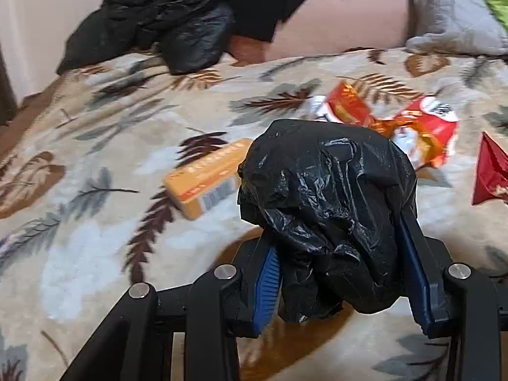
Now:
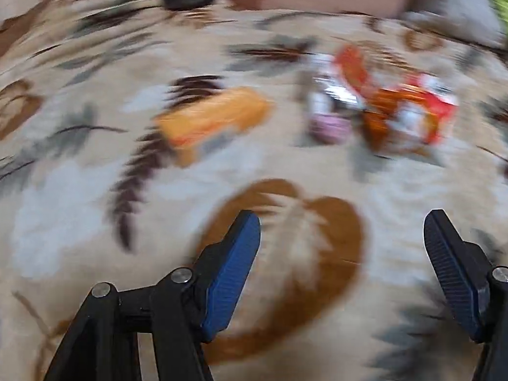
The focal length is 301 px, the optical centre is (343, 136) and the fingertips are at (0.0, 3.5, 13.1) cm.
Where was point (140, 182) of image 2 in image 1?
[154, 235]
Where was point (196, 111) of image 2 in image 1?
[198, 166]
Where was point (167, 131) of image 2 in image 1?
[173, 188]
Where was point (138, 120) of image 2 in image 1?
[149, 180]
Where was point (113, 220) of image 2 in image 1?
[129, 269]
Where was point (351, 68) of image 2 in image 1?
[348, 105]
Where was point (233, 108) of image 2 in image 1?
[232, 160]
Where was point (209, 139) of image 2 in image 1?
[212, 191]
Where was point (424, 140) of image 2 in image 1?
[425, 163]
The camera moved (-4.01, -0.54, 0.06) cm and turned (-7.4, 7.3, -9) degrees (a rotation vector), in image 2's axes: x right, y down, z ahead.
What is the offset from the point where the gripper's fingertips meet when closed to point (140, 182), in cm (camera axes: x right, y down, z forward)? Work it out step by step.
Match in image 1: (154, 235)
Lens distortion: too large to triangulate
Depth: about 19.6 cm
Right of the camera: about -16.0 cm
Down from the camera: about 3.6 cm
From the fingertips = (right, down, depth) - fingertips = (-16.0, 3.6, 19.6) - (0.0, 3.5, 13.1) = (-16.0, 0.1, 6.5) cm
Between the fingers? no
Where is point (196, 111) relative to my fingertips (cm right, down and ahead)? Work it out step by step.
Match in image 1: (198, 166)
Lens distortion: significant, but it mostly cancels in the depth
Without the rotation = (198, 166) rotated by (7.4, -7.3, 9) degrees = (147, 100)
Parallax in x = 147 - 196 = -49 px
Pixels from centre = 147 - 343 = -196 px
Depth = (focal length * move right - pixels from centre * move ahead) / parallax = (301 * (-4.01) - (-196) * 0.06) / (-49) = (-1207.01 - (-11.76)) / (-49) = -1195.25 / (-49) = 24.4 cm
Right of the camera: about -13.0 cm
Down from the camera: about -2.3 cm
From the fingertips = (right, down, depth) - fingertips = (-13.0, -2.3, 24.4) - (0.0, 3.5, 13.1) = (-13.0, -5.8, 11.3) cm
Between the fingers? no
